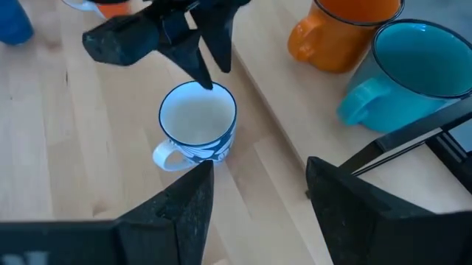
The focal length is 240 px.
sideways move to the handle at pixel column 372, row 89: Right: 13.9 centimetres.
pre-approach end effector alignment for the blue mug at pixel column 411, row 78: Right: 21.9 centimetres / up: 1.4 centimetres.
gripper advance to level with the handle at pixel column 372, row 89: 16.4 centimetres.
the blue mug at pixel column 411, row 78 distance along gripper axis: 22.0 centimetres.
